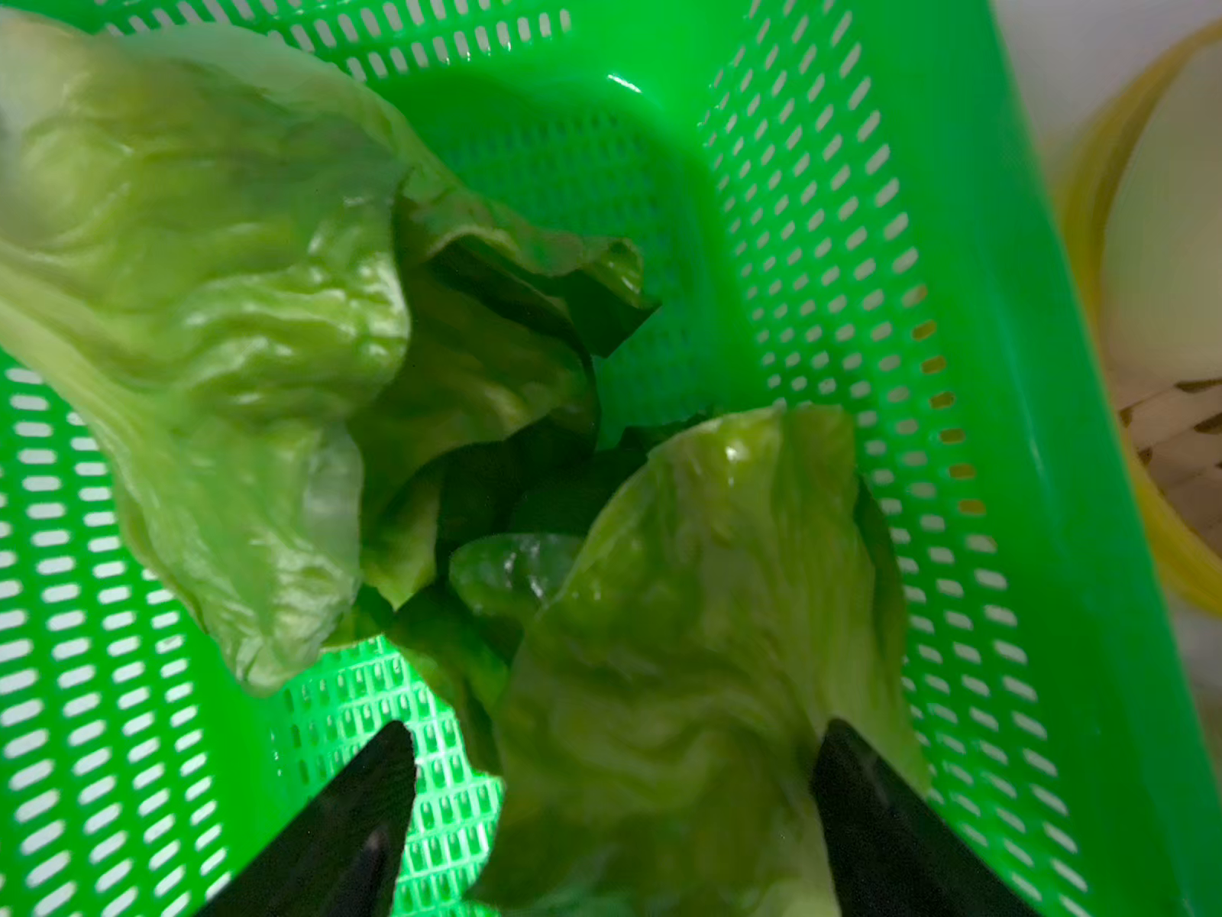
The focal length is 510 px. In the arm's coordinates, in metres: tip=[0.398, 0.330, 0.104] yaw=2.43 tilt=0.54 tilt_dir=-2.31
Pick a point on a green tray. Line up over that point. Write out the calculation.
Green tray: pixel (798, 141)
Where the gripper would land: (613, 747)
Error right in the picture ≈ 0.050 m
Error up in the picture ≈ 0.133 m
Picture right, in the arm's axes = (cos(yaw), sin(yaw)) = (cos(2.43), sin(2.43)) = (-0.757, 0.653)
Picture up, in the arm's axes = (-sin(yaw), cos(yaw)) = (-0.653, -0.757)
Move = error right × picture right + error up × picture up = 0.050 × (-0.757, 0.653) + 0.133 × (-0.653, -0.757) = (-0.125, -0.068) m
Goal = tip + move = (0.398, 0.330) + (-0.125, -0.068) = (0.273, 0.262) m
Distance to move = √((-0.125)² + (-0.068)²) = 0.142 m
Lined up to begin with (within 0.02 m)? 0.142 ≥ 0.02, so no
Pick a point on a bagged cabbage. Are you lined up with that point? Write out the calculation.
Bagged cabbage: pixel (172, 208)
Where the gripper would land: (613, 747)
Error right in the picture ≈ -0.074 m
Error up in the picture ≈ 0.087 m
Picture right, in the arm's axes = (cos(yaw), sin(yaw)) = (cos(2.43), sin(2.43)) = (-0.757, 0.653)
Picture up, in the arm's axes = (-sin(yaw), cos(yaw)) = (-0.653, -0.757)
Move = error right × picture right + error up × picture up = -0.074 × (-0.757, 0.653) + 0.087 × (-0.653, -0.757) = (-0.001, -0.114) m
Goal = tip + move = (0.398, 0.330) + (-0.001, -0.114) = (0.397, 0.216) m
Distance to move = √((-0.001)² + (-0.114)²) = 0.114 m
Lined up (within 0.02 m)? 0.114 ≥ 0.02, so no
